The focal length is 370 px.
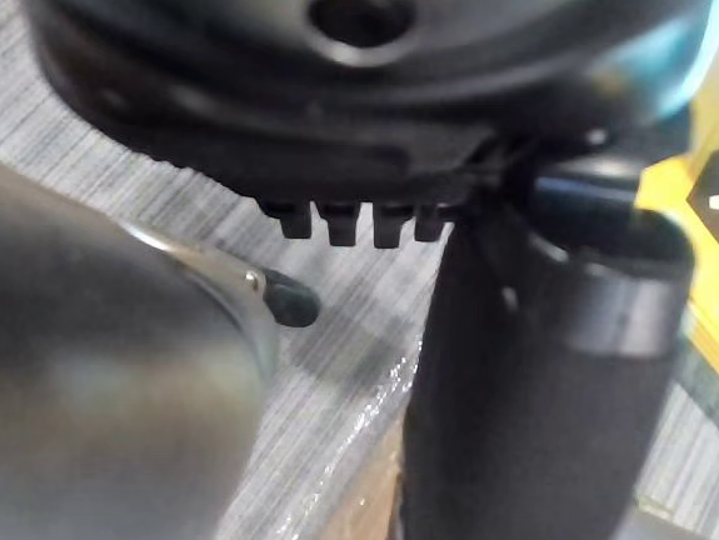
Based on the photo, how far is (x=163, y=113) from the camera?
0.166 feet

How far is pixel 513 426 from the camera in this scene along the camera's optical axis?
0.050 metres

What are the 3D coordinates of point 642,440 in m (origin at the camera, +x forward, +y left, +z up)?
(0.048, -0.038, -0.023)

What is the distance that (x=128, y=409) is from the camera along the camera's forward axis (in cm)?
6.4

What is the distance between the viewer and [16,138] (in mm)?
508

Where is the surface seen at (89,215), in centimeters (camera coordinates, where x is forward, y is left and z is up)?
(9.0, 6.4, 1.3)

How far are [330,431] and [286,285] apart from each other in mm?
250

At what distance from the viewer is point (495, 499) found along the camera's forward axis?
5.3 cm

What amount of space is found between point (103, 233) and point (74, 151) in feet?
1.884

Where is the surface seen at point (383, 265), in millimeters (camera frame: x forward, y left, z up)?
(630, -40, 7)

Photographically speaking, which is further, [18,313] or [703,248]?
[703,248]

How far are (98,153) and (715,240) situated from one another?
3.122 feet

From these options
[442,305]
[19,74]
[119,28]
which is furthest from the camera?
[19,74]

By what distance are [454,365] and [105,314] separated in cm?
6.1

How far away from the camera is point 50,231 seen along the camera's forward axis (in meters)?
0.059

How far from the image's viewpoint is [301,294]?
22.76 inches

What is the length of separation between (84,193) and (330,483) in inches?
22.33

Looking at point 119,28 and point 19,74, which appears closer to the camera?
point 119,28

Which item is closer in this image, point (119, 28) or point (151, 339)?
point (119, 28)

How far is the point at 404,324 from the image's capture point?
0.642m

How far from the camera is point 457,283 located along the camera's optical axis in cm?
6.2

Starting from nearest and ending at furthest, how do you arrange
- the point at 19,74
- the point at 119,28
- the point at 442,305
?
the point at 119,28, the point at 442,305, the point at 19,74
